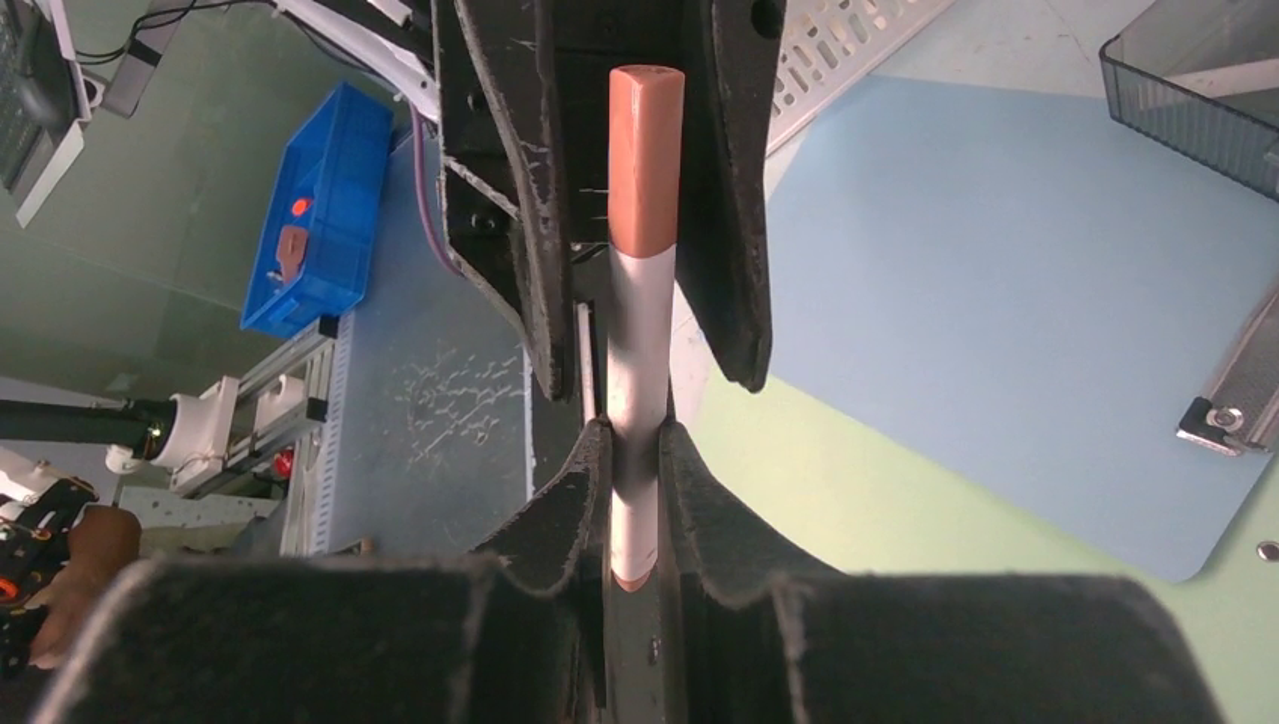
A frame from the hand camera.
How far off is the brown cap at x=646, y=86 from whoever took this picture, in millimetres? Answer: Around 103 millimetres.
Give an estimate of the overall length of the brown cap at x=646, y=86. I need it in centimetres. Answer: My estimate is 3.2 centimetres.
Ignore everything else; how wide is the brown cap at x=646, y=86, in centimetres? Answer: About 1.2 centimetres, judging by the image.
